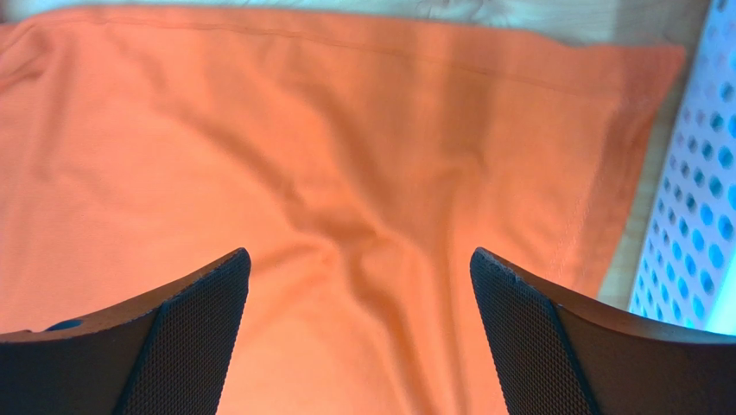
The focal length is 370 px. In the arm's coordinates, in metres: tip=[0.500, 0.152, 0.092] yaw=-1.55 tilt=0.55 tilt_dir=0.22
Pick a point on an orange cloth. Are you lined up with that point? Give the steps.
Orange cloth: at (358, 146)
Going straight down, the gripper lands at: (378, 192)
Gap right in the picture ~ -0.011 m
Gap up in the picture ~ 0.026 m
Picture right, in the arm's axes = (cos(yaw), sin(yaw)) = (cos(-1.55), sin(-1.55)) = (0.021, -1.000)
Picture up, in the arm's axes = (-sin(yaw), cos(yaw)) = (1.000, 0.021)
Move = gap right * picture right + gap up * picture up = -0.011 * (0.021, -1.000) + 0.026 * (1.000, 0.021) = (0.026, 0.012) m
New position = tip + move = (0.500, 0.152) + (0.026, 0.012) = (0.526, 0.164) m
Distance to move = sqrt(0.026**2 + 0.012**2) = 0.029 m
Lined up (within 0.02 m)? 0.029 >= 0.02, so no
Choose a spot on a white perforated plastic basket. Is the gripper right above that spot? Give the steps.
White perforated plastic basket: at (683, 293)
Going straight down, the gripper lands at: (378, 192)
Gap right in the picture ~ 0.138 m
Gap up in the picture ~ -0.024 m
Picture right, in the arm's axes = (cos(yaw), sin(yaw)) = (cos(-1.55), sin(-1.55)) = (0.021, -1.000)
Picture up, in the arm's axes = (-sin(yaw), cos(yaw)) = (1.000, 0.021)
Move = gap right * picture right + gap up * picture up = 0.138 * (0.021, -1.000) + (-0.024) * (1.000, 0.021) = (-0.021, -0.139) m
New position = tip + move = (0.500, 0.152) + (-0.021, -0.139) = (0.479, 0.013) m
Distance to move = sqrt((-0.021)**2 + (-0.139)**2) = 0.141 m
Lined up (within 0.02 m)? 0.141 >= 0.02, so no
